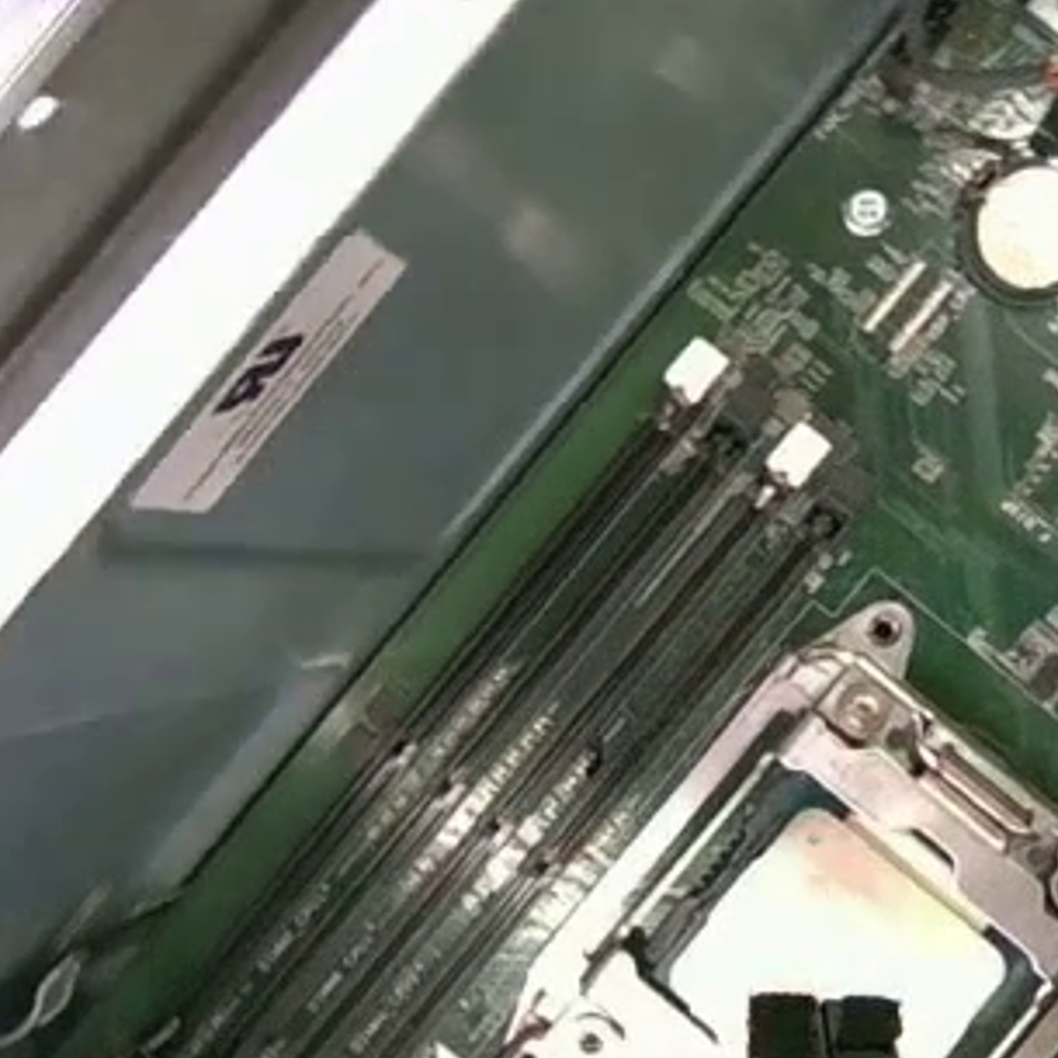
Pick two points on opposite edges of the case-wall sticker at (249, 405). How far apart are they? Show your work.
True span: about 3.0 cm
Edges: (164, 510), (380, 248)
Apparent span = sqrt((380 - 164)^2 + (510 - 248)^2) = 340 px
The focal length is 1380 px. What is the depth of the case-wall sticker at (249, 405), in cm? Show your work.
Distance from the camera = focal length * true span / apparent span = 1380 * 3.0 / 340 = 12.2 cm
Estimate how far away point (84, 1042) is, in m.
0.228
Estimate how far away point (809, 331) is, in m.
0.230
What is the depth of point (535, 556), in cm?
22.7
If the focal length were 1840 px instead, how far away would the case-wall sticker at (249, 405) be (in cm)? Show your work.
Distance from the camera = focal length * true span / apparent span = 1840 * 3.0 / 340 = 16.2 cm
